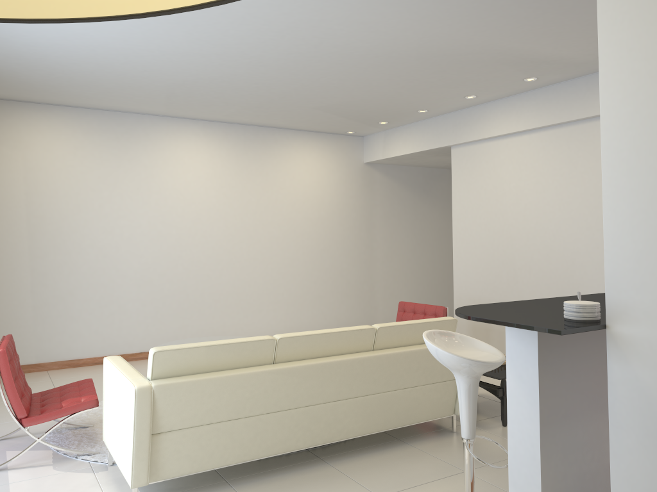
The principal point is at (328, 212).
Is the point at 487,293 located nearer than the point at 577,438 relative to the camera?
No

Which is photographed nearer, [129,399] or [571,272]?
[129,399]

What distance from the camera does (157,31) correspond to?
450cm

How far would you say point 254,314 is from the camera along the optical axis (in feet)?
26.6

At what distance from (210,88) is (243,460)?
13.2 feet

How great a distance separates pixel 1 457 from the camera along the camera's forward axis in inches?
159

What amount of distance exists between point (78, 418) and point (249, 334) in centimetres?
333

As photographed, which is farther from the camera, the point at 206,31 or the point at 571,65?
the point at 571,65

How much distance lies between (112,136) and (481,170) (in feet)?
15.4

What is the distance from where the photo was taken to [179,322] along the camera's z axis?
24.8 ft

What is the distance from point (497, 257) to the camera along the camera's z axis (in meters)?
6.88

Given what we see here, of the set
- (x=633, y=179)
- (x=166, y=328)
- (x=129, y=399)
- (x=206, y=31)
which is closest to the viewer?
(x=633, y=179)

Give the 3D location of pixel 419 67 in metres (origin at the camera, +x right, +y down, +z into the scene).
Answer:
(0.89, -1.41, 5.50)

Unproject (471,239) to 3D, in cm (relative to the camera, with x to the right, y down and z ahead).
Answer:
(183, 34, 725)

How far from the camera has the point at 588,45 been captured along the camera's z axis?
4.90 meters

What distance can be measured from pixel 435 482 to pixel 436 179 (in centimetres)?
691

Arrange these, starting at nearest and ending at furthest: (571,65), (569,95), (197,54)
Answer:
1. (197,54)
2. (571,65)
3. (569,95)

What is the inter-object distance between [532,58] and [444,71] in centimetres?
83

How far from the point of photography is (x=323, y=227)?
8.77 meters

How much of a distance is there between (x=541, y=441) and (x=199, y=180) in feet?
19.8

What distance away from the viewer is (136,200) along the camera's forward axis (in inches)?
289

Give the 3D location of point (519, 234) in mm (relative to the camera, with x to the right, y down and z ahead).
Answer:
(2220, 259, 6605)

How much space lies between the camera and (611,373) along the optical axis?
217 cm
